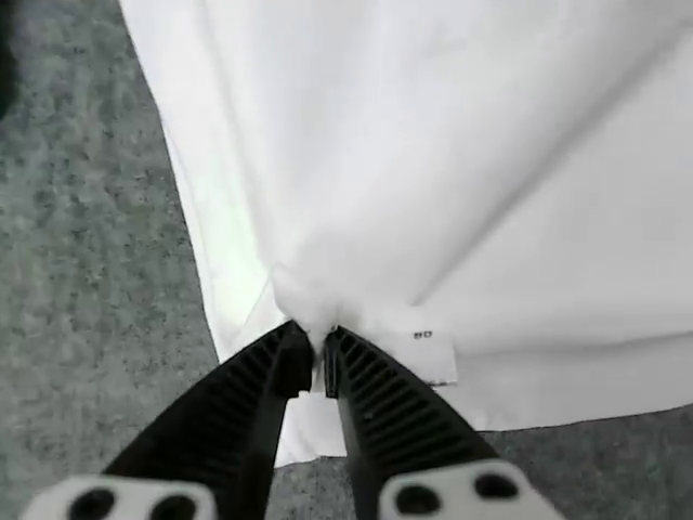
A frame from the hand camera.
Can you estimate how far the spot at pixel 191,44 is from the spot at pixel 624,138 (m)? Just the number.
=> 0.116
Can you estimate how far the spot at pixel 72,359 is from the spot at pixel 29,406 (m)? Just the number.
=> 0.023
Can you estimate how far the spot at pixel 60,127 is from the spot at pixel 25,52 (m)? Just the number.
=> 0.023
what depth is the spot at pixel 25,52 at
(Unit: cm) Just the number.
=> 14.0
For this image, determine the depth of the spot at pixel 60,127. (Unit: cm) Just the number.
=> 14.4
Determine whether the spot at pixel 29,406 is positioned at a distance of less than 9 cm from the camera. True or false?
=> false
